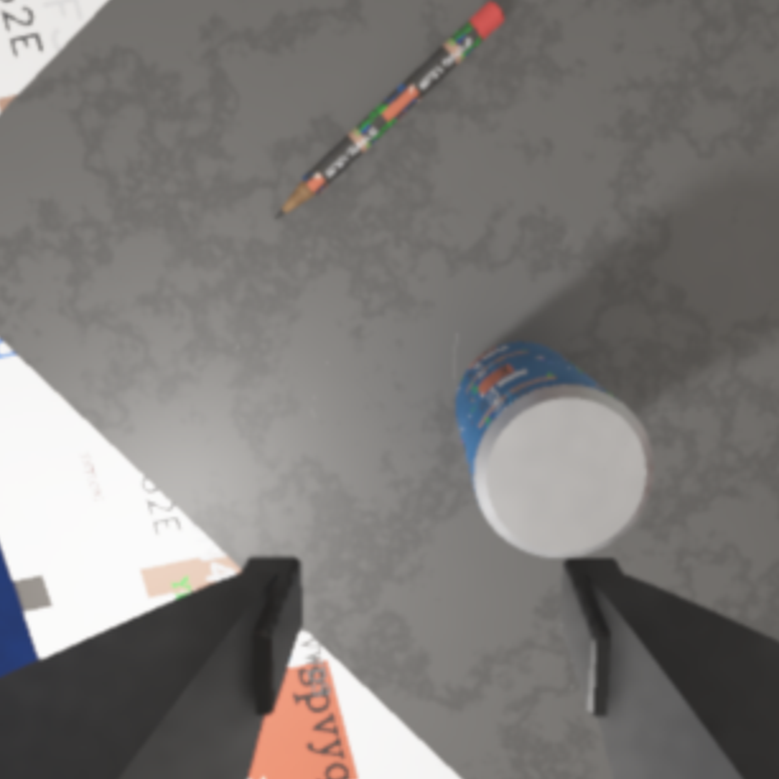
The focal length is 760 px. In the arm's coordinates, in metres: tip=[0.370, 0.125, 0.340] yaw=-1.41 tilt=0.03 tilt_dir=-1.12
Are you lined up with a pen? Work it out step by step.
Pen: at (395, 105)
Going straight down, the gripper lands at: (415, 347)
Gap right in the picture ≈ -0.010 m
Gap up in the picture ≈ 0.115 m
Picture right, in the arm's axes = (cos(yaw), sin(yaw)) = (cos(-1.41), sin(-1.41)) = (0.160, -0.987)
Picture up, in the arm's axes = (-sin(yaw), cos(yaw)) = (0.987, 0.160)
Move = gap right · picture right + gap up · picture up = -0.010 · (0.160, -0.987) + 0.115 · (0.987, 0.160) = (0.112, 0.028) m
New position = tip + move = (0.370, 0.125) + (0.112, 0.028) = (0.482, 0.153) m
Length of the move = √(0.112² + 0.028²) = 0.115 m
Lined up (within 0.02 m)? 0.115 ≥ 0.02, so no
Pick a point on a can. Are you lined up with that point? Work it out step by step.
Can: at (551, 451)
Going straight down, the gripper lands at: (415, 347)
Gap right in the picture ≈ 0.046 m
Gap up in the picture ≈ -0.020 m
Picture right, in the arm's axes = (cos(yaw), sin(yaw)) = (cos(-1.41), sin(-1.41)) = (0.160, -0.987)
Picture up, in the arm's axes = (-sin(yaw), cos(yaw)) = (0.987, 0.160)
Move = gap right · picture right + gap up · picture up = 0.046 · (0.160, -0.987) + (-0.020) · (0.987, 0.160) = (-0.012, -0.049) m
New position = tip + move = (0.370, 0.125) + (-0.012, -0.049) = (0.358, 0.076) m
Length of the move = √((-0.012)² + (-0.049)²) = 0.050 m
Lined up (within 0.02 m)? 0.050 ≥ 0.02, so no
